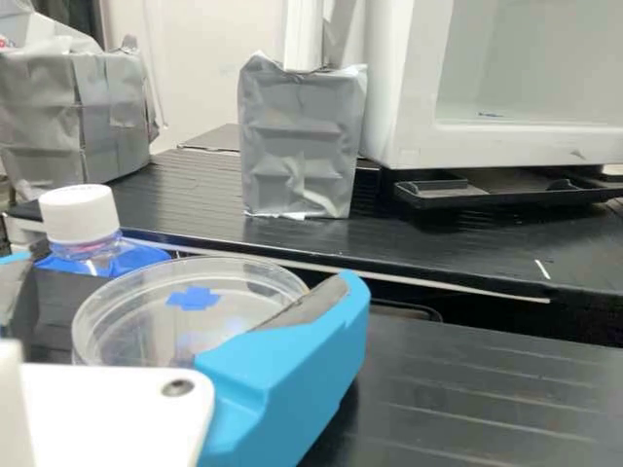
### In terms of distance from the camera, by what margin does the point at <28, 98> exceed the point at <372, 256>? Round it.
around 6 centimeters

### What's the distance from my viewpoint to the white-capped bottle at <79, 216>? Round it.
around 24 centimeters

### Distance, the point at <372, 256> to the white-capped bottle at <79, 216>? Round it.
around 18 centimeters

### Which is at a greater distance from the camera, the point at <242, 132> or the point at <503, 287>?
the point at <242, 132>

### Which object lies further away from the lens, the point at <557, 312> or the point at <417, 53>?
the point at <417, 53>

